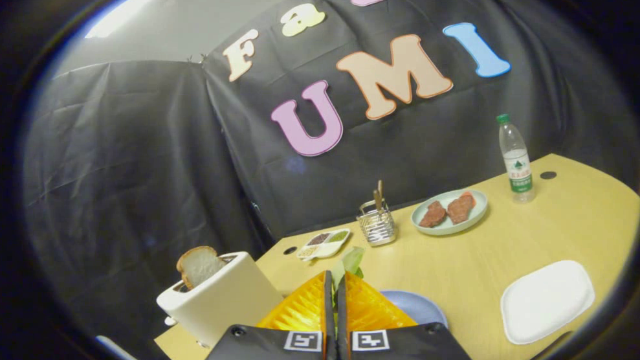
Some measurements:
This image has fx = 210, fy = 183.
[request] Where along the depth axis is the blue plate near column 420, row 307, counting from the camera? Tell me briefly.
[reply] Roughly 0.213 metres.
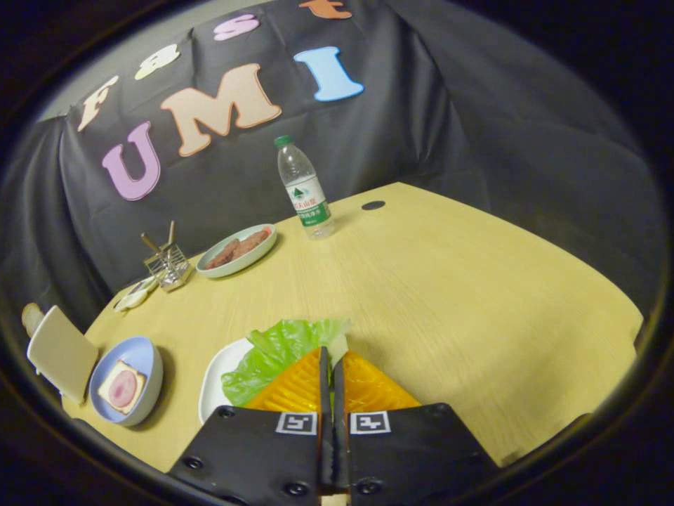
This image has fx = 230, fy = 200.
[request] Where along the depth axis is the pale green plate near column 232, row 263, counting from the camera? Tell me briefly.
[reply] Roughly 0.416 metres.
